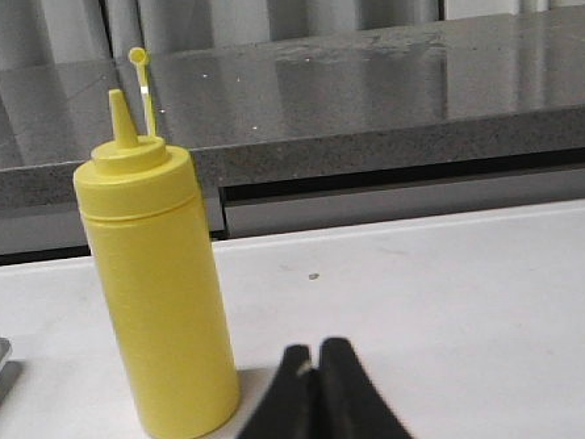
Q1. depth of the point at x=544, y=322
No need to be exact. Reply in plain English.
A1. It's 44 centimetres away.

Q2. depth of the point at x=508, y=342
No need to be exact. Reply in plain English.
A2. It's 43 centimetres away.

Q3. depth of the point at x=129, y=348
No need to be exact. Reply in plain English.
A3. It's 36 centimetres away.

Q4. depth of the point at x=514, y=274
No need to be exact. Reply in plain English.
A4. It's 50 centimetres away.

